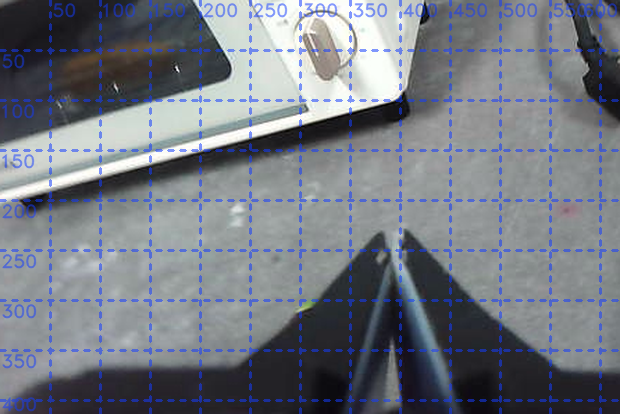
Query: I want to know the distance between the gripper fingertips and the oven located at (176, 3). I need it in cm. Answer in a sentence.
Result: From the end effector fingertips to the oven located at (176, 3) it is 27.5 cm.
